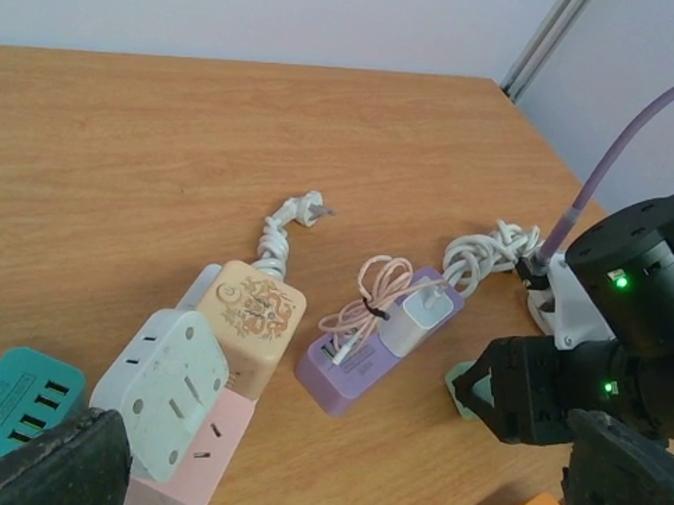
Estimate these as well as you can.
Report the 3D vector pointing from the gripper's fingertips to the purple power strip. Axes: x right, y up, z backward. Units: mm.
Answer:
(-3, -60, -276)
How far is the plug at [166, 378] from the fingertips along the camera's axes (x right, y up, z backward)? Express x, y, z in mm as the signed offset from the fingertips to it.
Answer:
(-73, -21, -132)
